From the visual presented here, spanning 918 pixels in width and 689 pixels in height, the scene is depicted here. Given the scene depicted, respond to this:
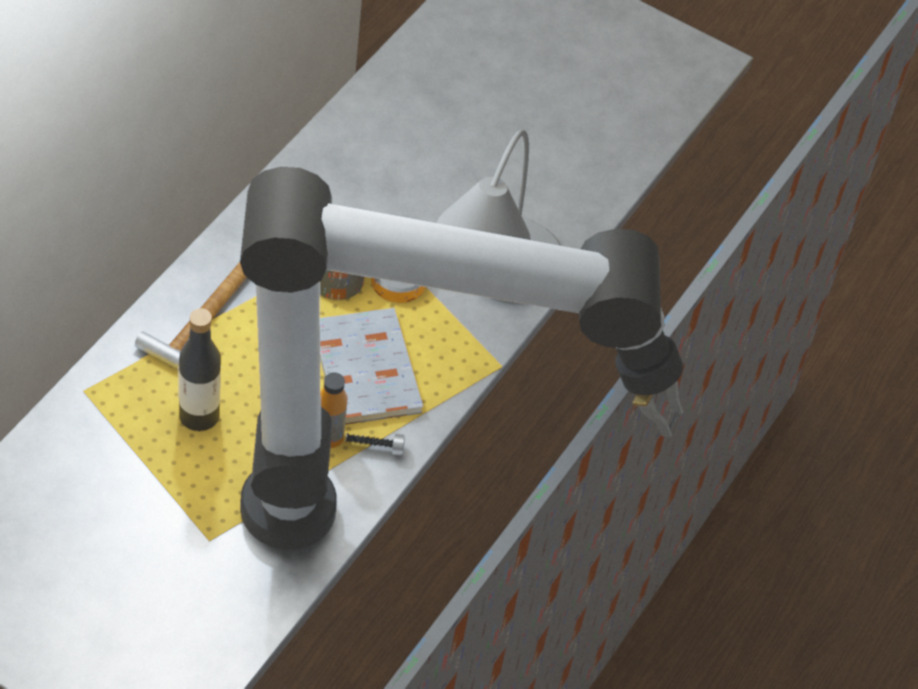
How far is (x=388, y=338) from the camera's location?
11.447 feet

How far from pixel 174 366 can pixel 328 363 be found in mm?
227

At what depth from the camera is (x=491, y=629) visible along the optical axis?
3056 millimetres

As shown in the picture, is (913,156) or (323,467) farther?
(913,156)

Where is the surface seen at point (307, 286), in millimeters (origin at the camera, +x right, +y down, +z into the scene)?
(-184, -70, 2816)

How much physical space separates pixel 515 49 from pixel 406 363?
71.3 centimetres

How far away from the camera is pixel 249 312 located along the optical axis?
11.536 feet

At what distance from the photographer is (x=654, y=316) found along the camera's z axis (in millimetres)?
2920

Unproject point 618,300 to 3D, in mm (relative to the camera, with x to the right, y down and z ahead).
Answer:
(199, -54, 2897)

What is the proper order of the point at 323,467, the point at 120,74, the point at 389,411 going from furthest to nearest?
the point at 120,74 > the point at 389,411 > the point at 323,467

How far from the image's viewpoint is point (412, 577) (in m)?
4.165

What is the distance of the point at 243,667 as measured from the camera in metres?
3.148

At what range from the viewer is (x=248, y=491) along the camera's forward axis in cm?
327.8

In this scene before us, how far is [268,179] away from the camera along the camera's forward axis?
2.808 metres

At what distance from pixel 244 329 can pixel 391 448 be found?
1.016 ft

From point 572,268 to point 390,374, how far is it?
61.1 centimetres

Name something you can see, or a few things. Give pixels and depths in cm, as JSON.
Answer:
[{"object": "book", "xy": [370, 365], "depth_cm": 345.5}, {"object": "bolt", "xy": [382, 442], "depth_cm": 336.8}]

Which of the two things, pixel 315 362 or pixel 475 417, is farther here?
pixel 475 417
